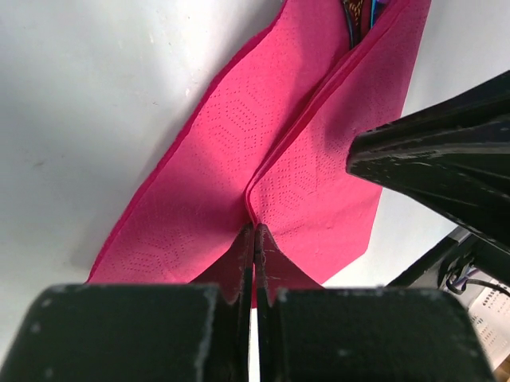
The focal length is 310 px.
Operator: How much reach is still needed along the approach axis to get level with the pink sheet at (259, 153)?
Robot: around 0.9 inches
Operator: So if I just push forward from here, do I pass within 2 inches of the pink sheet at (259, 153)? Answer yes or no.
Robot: yes
